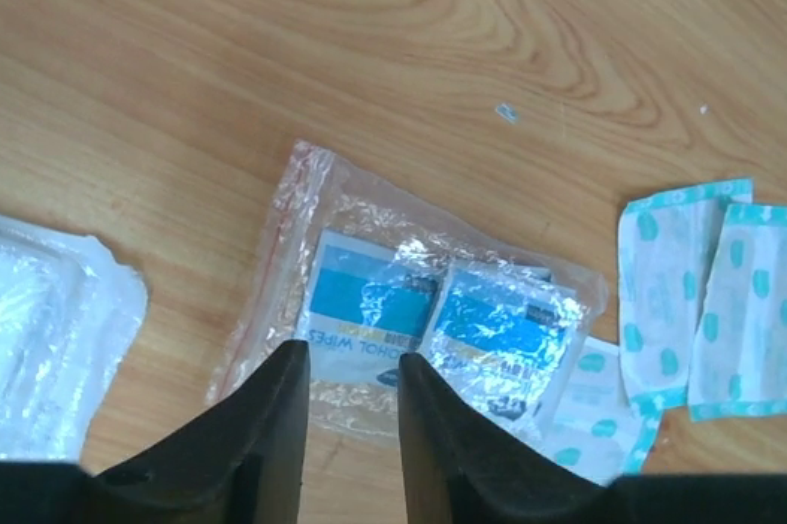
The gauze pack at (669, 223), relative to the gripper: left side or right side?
right
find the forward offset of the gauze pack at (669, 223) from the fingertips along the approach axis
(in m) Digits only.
0.094
